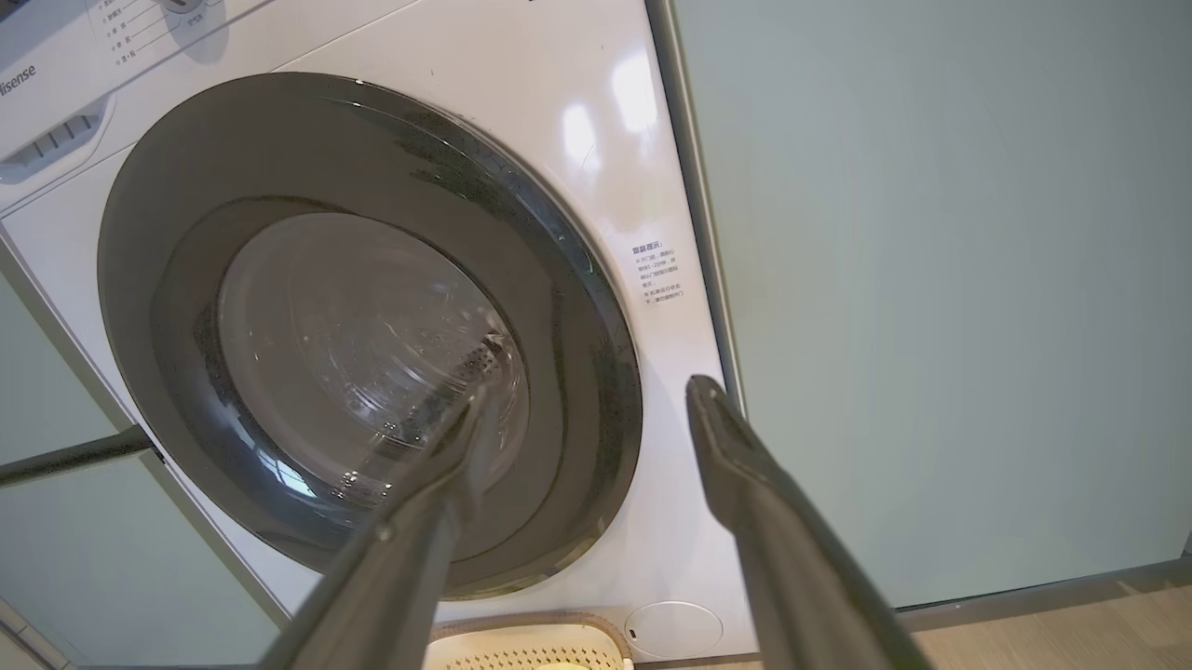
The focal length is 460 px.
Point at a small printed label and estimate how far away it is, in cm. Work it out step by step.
Location: (656, 261)
Edge pixels: (650, 241), (666, 301)
Apparent size = √((666 - 650)² + (301 - 241)²) = 62 px
True size ≈ 4.6 cm
Distance from the camera = focal length · true size / apparent size = 460 · 4.6 / 62 = 34.1 cm
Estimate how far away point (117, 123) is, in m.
0.33
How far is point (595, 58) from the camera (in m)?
0.28
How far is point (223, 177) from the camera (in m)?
0.32
